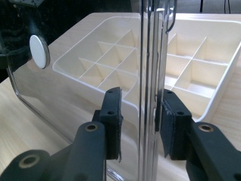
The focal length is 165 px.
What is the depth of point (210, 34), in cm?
28.0
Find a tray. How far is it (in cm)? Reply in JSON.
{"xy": [190, 68], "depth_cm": 26.8}
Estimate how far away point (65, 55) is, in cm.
17.4
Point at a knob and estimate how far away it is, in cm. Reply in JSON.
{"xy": [39, 51], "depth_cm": 20.2}
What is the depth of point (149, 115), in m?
0.084
